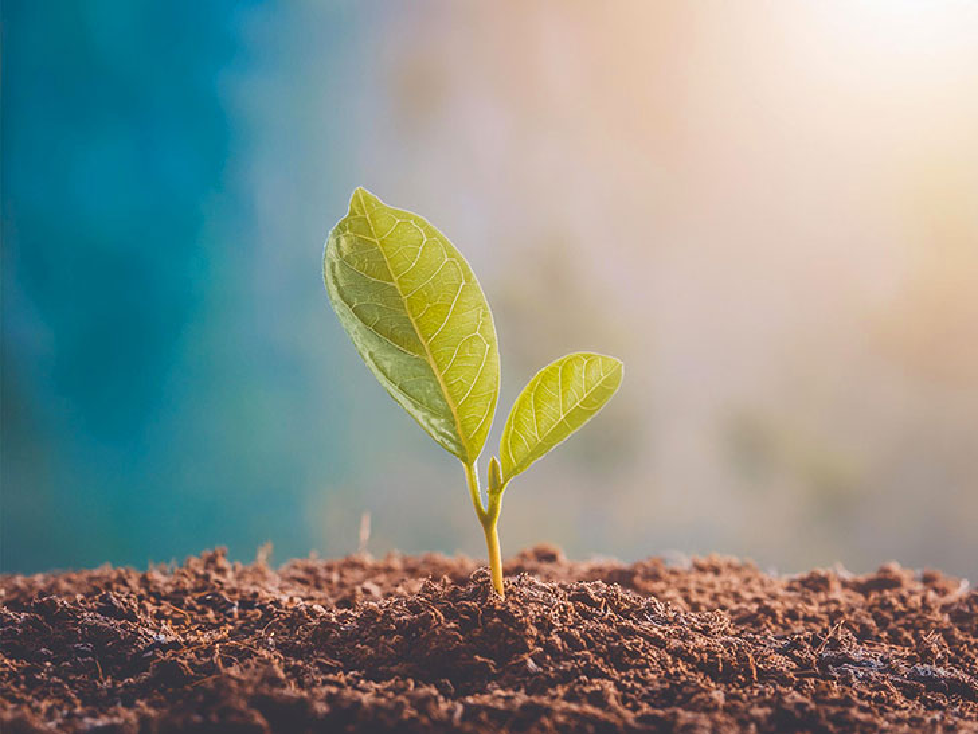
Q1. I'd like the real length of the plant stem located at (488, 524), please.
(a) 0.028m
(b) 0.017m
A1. a

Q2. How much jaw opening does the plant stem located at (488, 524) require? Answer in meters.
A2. 0.003m

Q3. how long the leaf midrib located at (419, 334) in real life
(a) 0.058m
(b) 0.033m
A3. a

